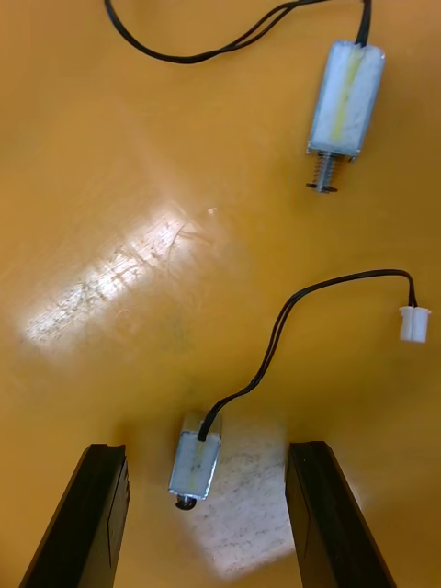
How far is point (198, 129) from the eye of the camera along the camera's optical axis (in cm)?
8.8

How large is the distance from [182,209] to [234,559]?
10.9cm

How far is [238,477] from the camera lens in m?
0.107

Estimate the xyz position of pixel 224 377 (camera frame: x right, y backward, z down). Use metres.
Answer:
(0.004, -0.101, 0.026)

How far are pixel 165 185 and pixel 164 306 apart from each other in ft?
0.105

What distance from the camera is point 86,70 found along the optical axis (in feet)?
0.293

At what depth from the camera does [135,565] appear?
4.66 inches

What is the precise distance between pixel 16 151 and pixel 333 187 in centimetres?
8.2

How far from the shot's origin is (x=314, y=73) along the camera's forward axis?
82mm

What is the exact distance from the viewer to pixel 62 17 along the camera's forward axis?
0.088m

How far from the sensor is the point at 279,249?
0.092 metres

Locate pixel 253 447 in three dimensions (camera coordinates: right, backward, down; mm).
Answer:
(12, -104, 47)

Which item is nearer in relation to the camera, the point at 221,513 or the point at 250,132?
the point at 250,132

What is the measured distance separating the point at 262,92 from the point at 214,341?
0.208 ft

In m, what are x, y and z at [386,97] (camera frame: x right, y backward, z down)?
(0.040, -0.082, -0.043)

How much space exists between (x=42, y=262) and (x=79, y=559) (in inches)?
2.78

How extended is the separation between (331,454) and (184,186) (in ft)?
0.262

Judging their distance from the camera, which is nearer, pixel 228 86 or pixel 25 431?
pixel 228 86

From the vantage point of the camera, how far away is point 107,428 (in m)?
0.109

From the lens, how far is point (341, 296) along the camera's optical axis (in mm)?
92

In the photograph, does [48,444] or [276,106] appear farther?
[48,444]
